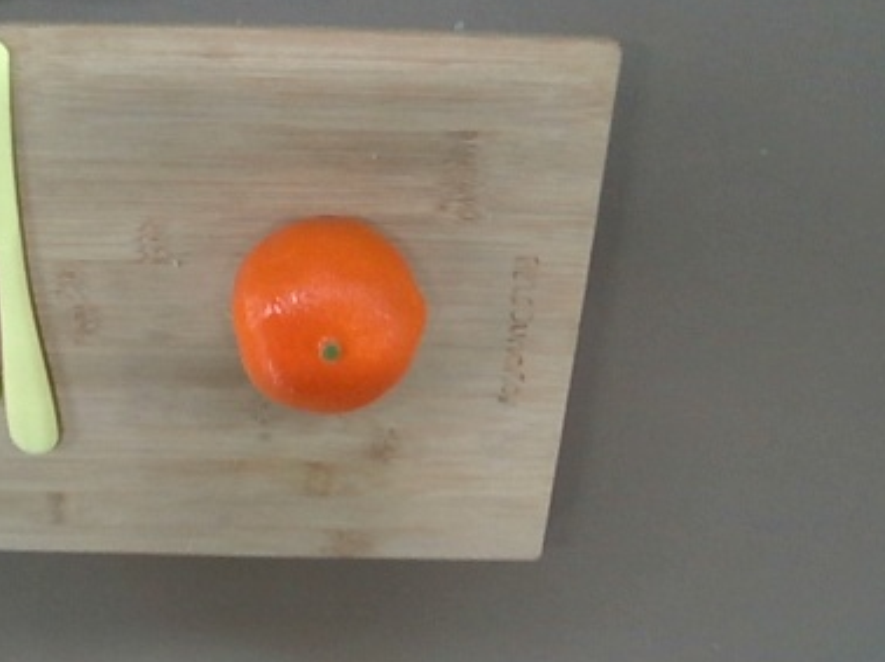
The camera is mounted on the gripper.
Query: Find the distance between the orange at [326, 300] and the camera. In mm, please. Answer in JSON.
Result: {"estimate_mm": 325}
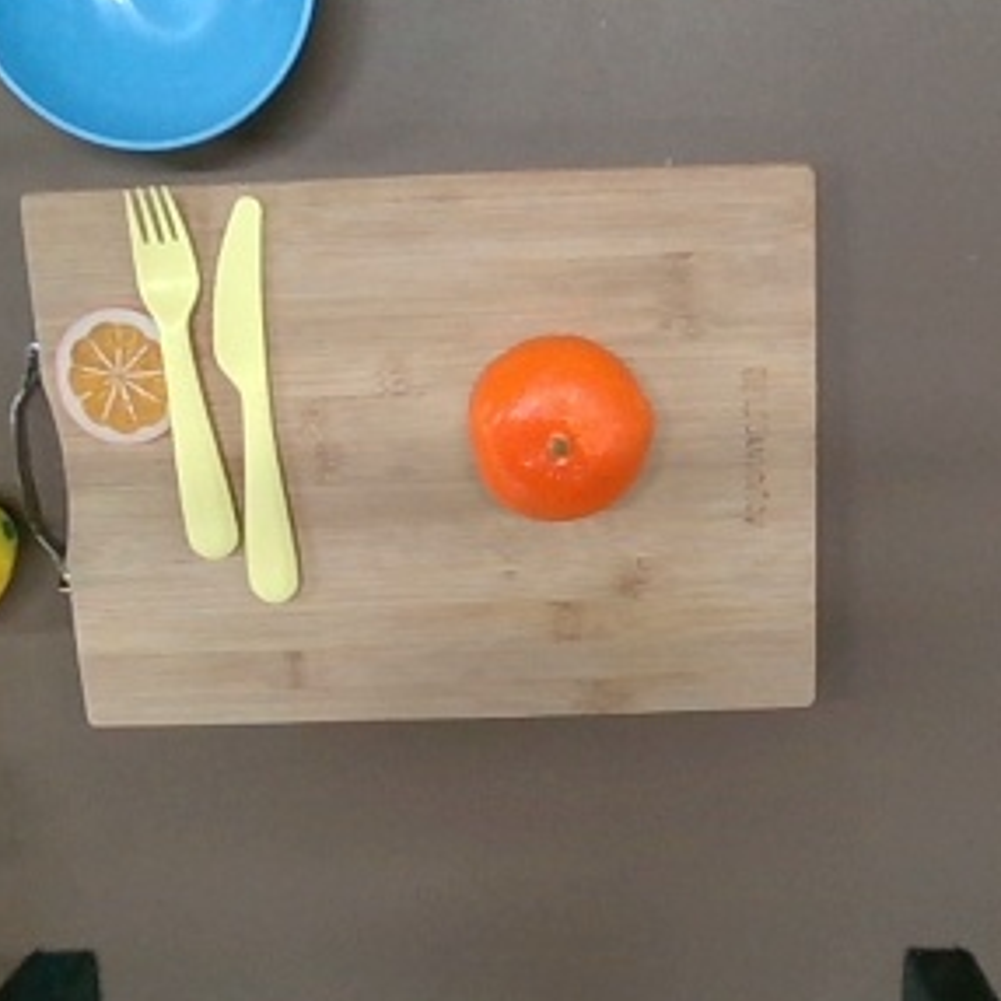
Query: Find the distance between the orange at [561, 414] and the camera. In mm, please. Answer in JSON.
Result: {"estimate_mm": 523}
